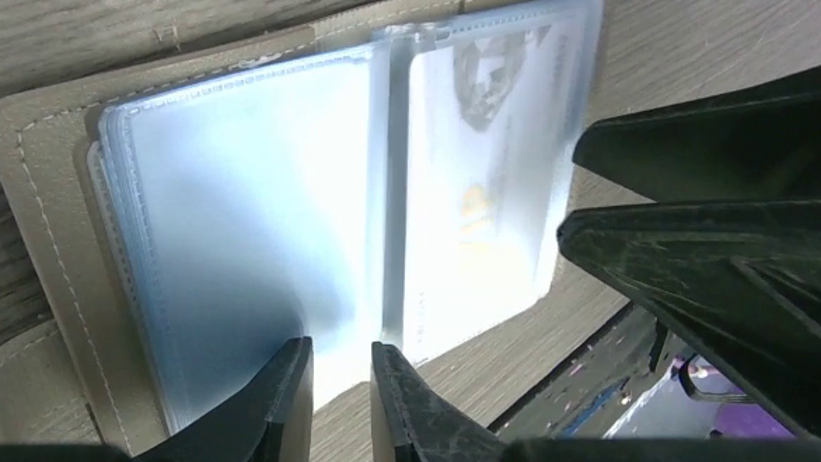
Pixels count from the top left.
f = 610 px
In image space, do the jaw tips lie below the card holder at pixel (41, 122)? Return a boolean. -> True
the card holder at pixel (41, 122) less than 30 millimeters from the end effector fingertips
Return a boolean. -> False
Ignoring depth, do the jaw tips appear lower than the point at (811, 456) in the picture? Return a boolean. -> False
